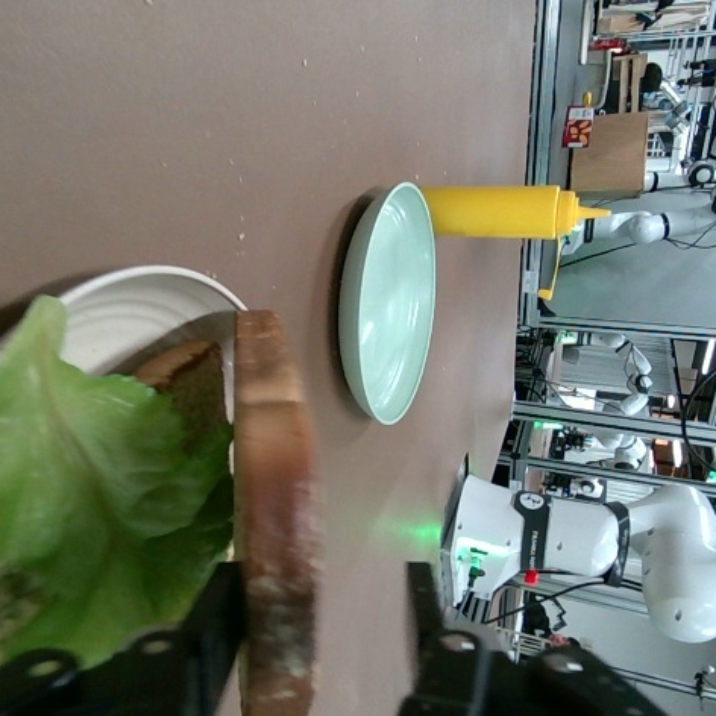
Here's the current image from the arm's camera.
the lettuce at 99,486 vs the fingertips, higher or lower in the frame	higher
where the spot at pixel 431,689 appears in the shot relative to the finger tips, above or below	below
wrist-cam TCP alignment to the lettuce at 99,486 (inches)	left: 3, then up: 1
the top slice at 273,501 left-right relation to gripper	left
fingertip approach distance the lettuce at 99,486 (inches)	1
